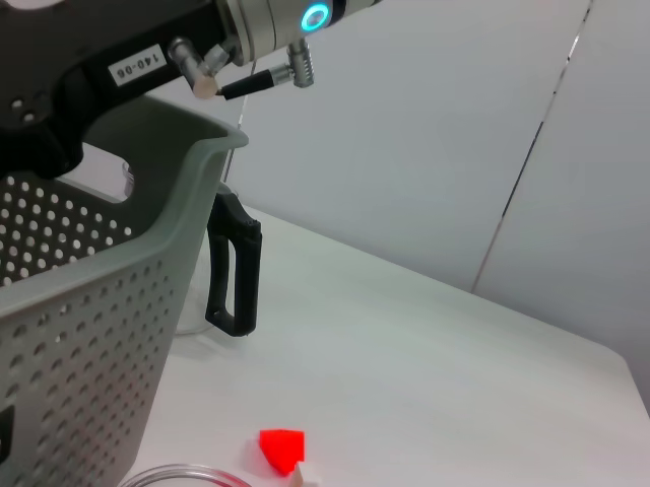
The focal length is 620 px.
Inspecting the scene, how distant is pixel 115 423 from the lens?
10.83 inches

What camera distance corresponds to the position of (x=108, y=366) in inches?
9.64

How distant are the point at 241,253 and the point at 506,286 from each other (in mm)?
506

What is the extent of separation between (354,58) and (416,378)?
0.47 m

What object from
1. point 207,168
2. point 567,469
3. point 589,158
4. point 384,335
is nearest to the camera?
point 207,168

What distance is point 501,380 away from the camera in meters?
0.60

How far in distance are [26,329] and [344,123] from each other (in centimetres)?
71.3

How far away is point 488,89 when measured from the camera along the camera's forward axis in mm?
804

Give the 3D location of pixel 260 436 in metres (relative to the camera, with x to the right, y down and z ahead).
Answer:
(-0.037, 0.121, 0.398)

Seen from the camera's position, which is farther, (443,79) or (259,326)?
(443,79)

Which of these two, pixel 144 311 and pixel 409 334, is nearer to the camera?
pixel 144 311

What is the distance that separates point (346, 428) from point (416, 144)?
493 millimetres

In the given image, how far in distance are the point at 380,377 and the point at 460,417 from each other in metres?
0.07

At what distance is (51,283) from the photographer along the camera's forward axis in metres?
0.18

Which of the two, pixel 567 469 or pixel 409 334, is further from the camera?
pixel 409 334

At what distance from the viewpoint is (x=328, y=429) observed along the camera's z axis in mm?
439

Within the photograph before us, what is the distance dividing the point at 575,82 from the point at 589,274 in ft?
0.81

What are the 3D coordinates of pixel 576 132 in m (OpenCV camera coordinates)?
(0.324, -0.146, 0.786)

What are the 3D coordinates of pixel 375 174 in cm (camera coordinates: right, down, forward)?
(7.9, -10.4, 86.6)

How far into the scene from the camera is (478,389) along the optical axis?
0.57 m

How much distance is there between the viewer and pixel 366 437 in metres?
0.44

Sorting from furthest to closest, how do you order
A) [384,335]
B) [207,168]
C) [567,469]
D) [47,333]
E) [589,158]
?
[589,158]
[384,335]
[567,469]
[207,168]
[47,333]

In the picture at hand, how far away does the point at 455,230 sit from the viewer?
0.86 metres
